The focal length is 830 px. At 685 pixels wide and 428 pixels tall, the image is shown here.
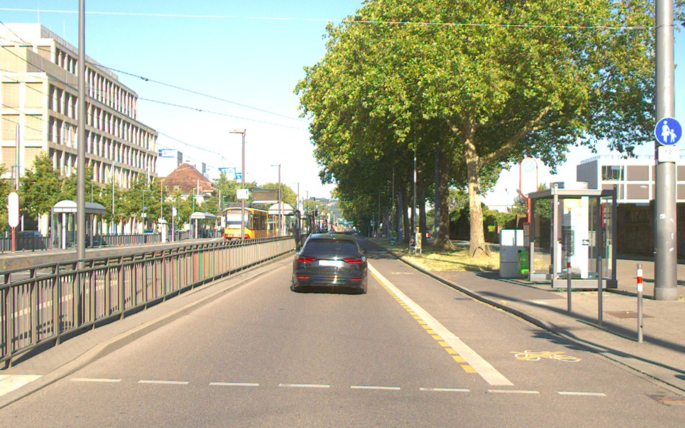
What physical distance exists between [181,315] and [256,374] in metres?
5.72

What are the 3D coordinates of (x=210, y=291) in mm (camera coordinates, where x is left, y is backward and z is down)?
(2934, -18394, 1637)

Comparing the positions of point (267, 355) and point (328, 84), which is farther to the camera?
point (328, 84)

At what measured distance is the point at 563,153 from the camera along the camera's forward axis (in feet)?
174

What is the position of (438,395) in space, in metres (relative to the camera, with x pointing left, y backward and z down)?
(-0.89, -7.67, 1.61)

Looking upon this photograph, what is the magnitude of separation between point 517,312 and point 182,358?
857 cm

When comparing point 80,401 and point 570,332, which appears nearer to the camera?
point 80,401

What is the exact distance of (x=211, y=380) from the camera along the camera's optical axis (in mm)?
8275

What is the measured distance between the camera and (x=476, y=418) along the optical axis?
6799mm

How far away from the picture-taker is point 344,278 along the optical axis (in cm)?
1941

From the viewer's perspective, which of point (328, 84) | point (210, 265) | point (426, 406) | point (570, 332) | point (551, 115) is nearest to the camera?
point (426, 406)

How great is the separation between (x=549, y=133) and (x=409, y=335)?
118 feet

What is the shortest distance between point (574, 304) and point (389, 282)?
9.01 metres

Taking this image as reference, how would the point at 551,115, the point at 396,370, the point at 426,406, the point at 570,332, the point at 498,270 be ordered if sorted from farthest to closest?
1. the point at 551,115
2. the point at 498,270
3. the point at 570,332
4. the point at 396,370
5. the point at 426,406

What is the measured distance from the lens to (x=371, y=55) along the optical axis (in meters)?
35.5

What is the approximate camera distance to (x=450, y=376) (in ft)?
28.9

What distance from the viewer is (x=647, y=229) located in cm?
4042

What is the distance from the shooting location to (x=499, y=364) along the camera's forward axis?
965cm

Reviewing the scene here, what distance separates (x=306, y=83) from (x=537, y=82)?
11.6 m

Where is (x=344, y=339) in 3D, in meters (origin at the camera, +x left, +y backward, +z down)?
(-0.02, -11.65, 1.68)

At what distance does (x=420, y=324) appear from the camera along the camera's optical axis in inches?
545

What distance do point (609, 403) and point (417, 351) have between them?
11.5 feet

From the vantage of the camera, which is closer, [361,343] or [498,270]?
[361,343]
